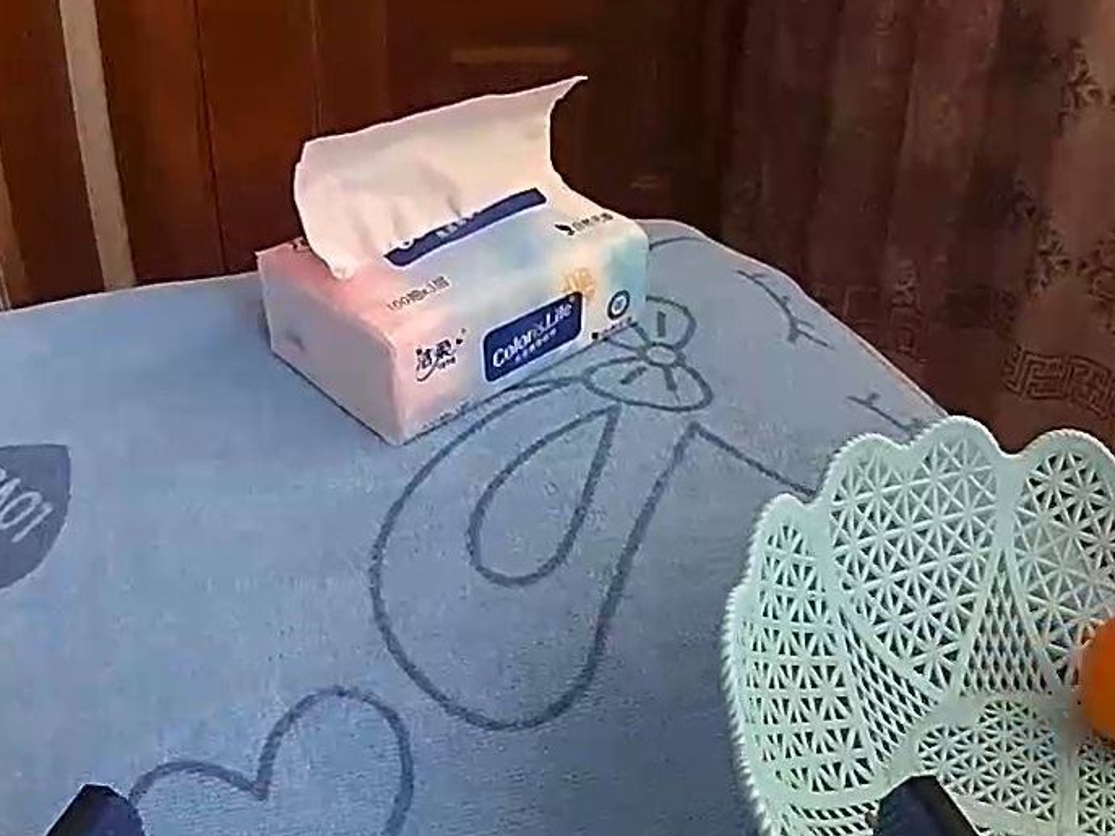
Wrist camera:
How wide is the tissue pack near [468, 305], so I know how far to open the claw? 130 millimeters
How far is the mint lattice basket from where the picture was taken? 261 millimeters
